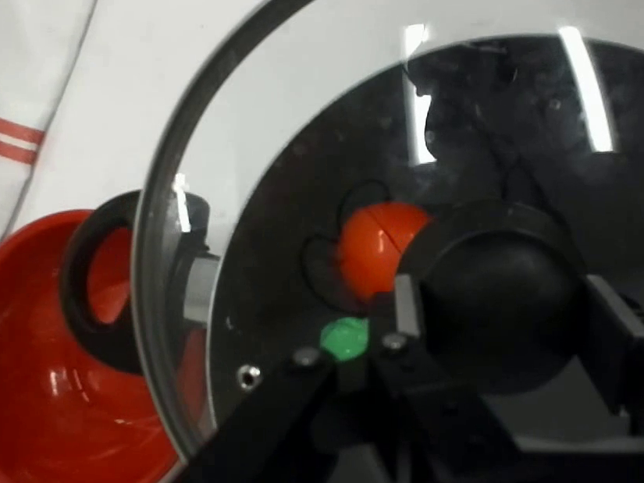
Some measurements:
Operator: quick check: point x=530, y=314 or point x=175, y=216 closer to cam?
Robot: In the comparison between point x=530, y=314 and point x=175, y=216, the closer to the camera is point x=530, y=314.
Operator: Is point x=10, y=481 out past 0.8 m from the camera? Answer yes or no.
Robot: No.
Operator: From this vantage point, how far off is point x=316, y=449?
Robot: The camera sees point x=316, y=449 at a depth of 0.114 m.
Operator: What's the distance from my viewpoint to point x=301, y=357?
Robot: The camera is separated from point x=301, y=357 by 0.116 m.
